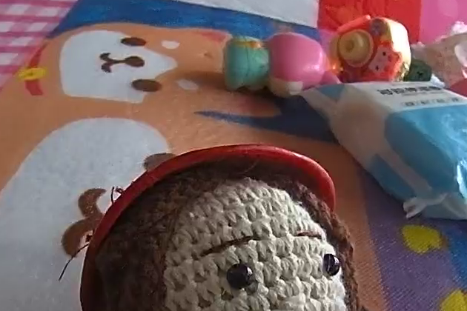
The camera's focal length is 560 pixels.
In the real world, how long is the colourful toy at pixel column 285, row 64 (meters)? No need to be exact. About 0.06 metres.
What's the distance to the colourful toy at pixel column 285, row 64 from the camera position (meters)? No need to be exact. 0.30 metres.
